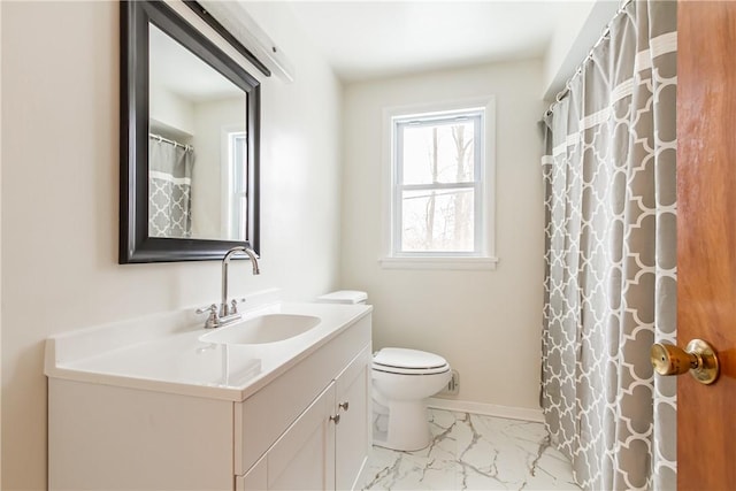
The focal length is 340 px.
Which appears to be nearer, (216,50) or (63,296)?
(63,296)

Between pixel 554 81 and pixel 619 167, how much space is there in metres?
1.03

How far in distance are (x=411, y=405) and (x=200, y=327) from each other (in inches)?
49.8

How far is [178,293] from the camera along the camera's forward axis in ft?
3.64

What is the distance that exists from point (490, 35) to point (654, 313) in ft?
5.70

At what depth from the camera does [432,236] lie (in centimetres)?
248

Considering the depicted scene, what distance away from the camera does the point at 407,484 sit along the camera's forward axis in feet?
5.25

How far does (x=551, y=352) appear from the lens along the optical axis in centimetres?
198

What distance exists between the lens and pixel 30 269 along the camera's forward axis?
0.73 meters

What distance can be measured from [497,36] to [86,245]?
223cm

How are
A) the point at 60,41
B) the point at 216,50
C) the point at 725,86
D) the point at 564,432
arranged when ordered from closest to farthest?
the point at 725,86
the point at 60,41
the point at 216,50
the point at 564,432

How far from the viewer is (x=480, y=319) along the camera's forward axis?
229 centimetres

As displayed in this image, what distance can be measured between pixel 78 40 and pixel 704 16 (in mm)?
1271

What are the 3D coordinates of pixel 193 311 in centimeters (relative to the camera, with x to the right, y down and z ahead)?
(-59, 22, 114)

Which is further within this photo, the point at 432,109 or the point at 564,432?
the point at 432,109

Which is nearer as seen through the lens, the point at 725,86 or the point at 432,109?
the point at 725,86

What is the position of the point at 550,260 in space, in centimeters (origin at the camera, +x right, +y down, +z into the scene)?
(110, 9, 205)

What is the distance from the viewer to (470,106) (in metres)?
2.31

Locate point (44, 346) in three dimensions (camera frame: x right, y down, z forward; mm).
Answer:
(-715, 224, 751)

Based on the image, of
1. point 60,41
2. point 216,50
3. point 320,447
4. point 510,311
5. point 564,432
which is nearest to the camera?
point 60,41

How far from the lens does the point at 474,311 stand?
2.30 metres

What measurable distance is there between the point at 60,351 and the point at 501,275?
2.18 metres

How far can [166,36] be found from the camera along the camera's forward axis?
1.05 m
